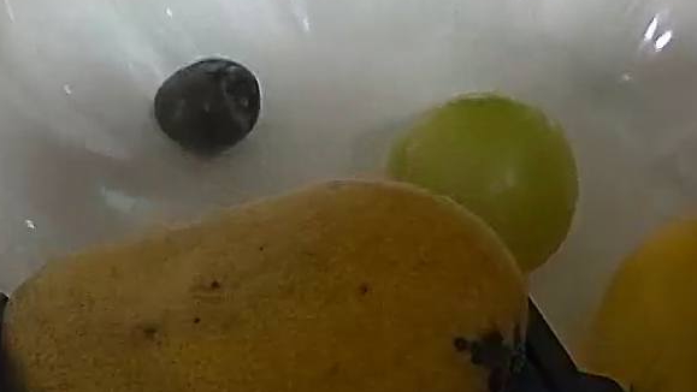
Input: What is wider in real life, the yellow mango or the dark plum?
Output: yellow mango
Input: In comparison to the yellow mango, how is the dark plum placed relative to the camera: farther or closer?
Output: farther
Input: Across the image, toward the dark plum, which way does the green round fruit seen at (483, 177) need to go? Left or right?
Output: left
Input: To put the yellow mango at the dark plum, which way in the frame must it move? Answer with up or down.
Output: up
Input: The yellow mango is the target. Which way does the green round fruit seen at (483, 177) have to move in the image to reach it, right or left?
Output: left
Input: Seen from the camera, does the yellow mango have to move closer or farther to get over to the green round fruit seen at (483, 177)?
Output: farther
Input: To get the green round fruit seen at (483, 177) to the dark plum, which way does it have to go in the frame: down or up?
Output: up
